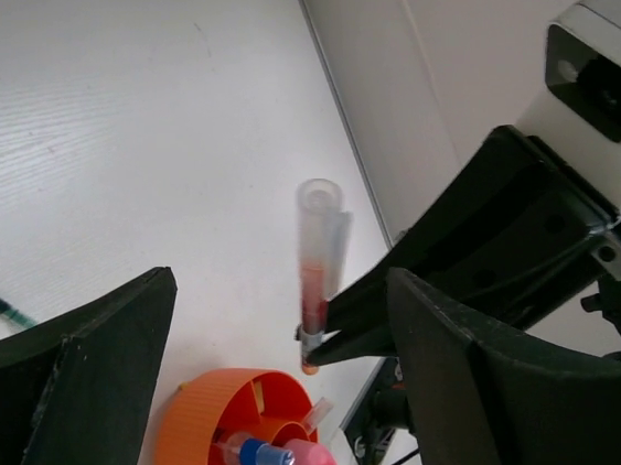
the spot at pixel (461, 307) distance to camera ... 4.1 inches.
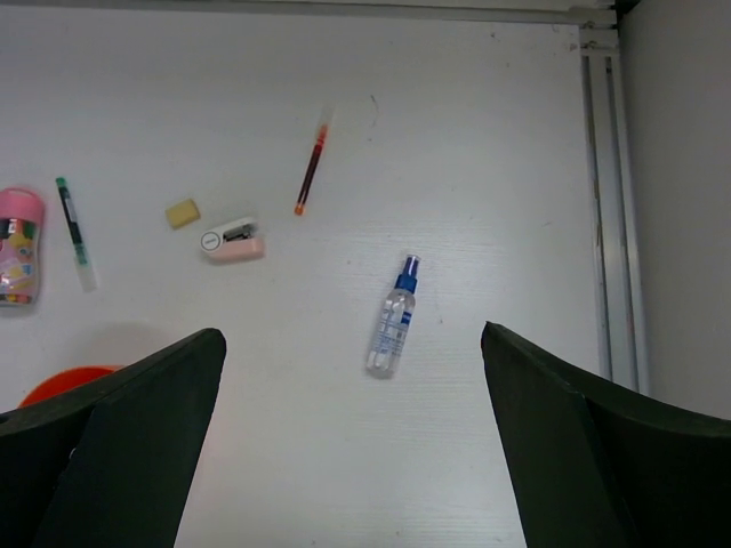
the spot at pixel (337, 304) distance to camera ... 20.2 inches.
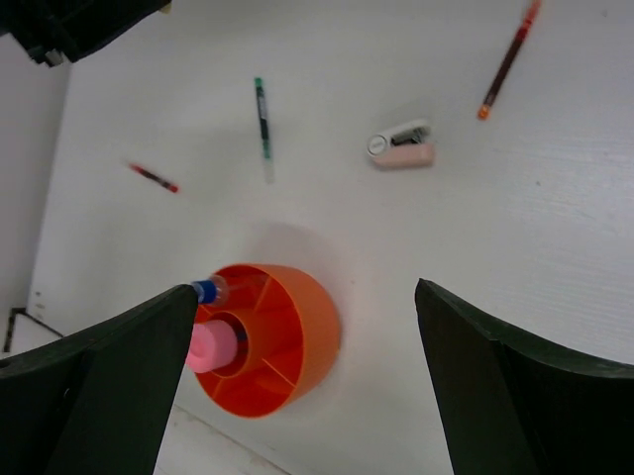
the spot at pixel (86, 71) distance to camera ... 27.8 inches.
